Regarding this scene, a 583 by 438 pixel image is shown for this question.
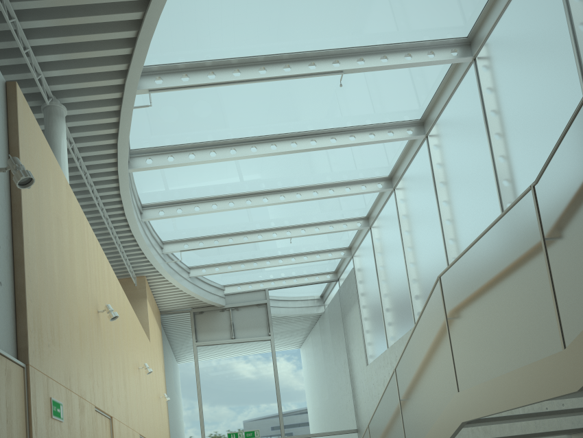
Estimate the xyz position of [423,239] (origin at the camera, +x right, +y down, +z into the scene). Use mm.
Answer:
(2124, 346, 9669)

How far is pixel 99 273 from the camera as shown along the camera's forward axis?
6821 millimetres

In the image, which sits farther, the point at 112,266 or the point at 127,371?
the point at 112,266

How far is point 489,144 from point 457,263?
3302 mm

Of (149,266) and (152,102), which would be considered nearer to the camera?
(152,102)

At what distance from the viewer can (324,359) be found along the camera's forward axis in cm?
1475

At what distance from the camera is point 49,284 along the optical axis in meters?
4.55

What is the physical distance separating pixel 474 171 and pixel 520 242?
434cm

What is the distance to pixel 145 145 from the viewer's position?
8730mm

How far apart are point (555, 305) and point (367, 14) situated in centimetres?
480

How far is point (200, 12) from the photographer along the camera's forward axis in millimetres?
6757

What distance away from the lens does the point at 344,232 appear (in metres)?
13.3

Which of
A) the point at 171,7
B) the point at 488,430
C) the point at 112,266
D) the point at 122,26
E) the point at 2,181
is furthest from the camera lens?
the point at 112,266

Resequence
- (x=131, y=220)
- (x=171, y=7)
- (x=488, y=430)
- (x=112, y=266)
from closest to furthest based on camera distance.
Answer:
(x=171, y=7)
(x=488, y=430)
(x=131, y=220)
(x=112, y=266)

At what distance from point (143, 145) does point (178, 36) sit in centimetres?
213

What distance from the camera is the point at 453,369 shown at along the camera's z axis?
184 inches

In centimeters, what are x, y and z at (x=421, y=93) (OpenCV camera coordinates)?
(180, -166, 891)

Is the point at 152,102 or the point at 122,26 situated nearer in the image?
the point at 122,26

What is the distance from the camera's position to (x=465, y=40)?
8.04m

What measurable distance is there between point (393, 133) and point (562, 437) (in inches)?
209

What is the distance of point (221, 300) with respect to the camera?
1494 centimetres

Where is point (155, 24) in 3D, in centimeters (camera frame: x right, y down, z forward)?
(-124, -169, 599)

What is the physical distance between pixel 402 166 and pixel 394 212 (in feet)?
2.98
